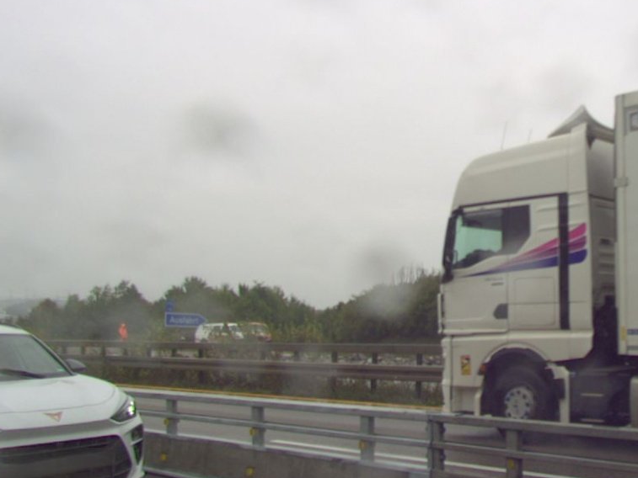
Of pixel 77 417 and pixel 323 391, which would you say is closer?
pixel 77 417

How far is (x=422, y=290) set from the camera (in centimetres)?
5920

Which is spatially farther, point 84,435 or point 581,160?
point 581,160

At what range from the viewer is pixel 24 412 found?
750cm

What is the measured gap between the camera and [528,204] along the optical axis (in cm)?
984

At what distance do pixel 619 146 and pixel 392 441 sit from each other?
471 cm

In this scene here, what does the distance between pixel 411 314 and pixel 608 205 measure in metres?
48.3

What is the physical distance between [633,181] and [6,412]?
6.56 m

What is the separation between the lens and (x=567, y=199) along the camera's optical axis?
9660mm

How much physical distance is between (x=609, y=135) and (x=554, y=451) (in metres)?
3.65

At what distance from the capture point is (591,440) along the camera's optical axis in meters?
9.88

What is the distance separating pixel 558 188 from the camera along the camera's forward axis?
981cm

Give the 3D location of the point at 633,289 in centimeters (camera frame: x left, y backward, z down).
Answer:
(-347, -886, 52)

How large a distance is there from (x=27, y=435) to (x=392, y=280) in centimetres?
5576

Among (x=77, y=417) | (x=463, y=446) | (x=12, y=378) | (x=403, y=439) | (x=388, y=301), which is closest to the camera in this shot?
(x=77, y=417)

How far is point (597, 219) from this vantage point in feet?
31.2

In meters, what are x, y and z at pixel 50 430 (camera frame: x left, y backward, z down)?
(2.22, -7.48, 1.58)

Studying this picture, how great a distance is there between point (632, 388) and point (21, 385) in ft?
20.0

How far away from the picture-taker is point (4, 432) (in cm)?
733

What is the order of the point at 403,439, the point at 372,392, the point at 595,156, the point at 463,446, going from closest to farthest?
the point at 595,156 → the point at 463,446 → the point at 403,439 → the point at 372,392

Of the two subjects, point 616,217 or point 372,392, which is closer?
point 616,217

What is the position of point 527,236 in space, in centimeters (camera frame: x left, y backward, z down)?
(-255, -1005, -5)

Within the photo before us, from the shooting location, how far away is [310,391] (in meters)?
18.7
